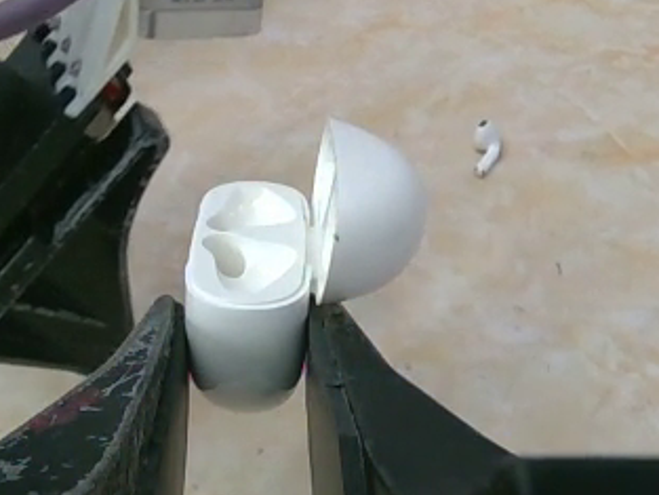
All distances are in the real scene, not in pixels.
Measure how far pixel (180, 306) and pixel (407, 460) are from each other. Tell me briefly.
I get 68 mm.
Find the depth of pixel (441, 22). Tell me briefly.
It's 545 mm away.
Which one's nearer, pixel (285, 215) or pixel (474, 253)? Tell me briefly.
Pixel (285, 215) is closer.
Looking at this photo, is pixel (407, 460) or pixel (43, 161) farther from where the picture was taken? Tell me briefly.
Pixel (43, 161) is the more distant one.
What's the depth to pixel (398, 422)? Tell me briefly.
Roughly 91 mm from the viewpoint.
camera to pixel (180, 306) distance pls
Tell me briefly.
Roughly 139 mm from the viewpoint.
